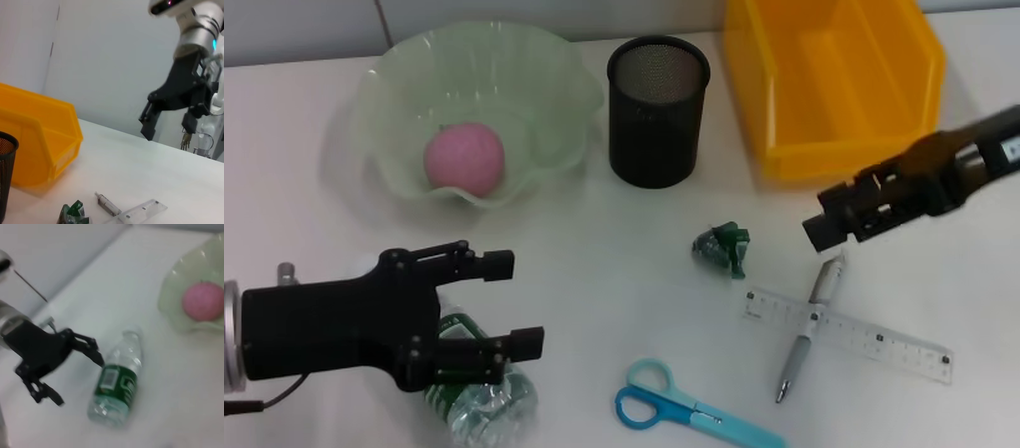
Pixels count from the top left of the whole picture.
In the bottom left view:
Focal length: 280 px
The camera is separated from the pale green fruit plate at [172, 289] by 483 mm.
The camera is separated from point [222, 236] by 481 mm.
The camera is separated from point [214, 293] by 415 mm.
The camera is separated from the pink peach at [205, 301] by 416 mm.
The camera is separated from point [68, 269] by 861 mm.
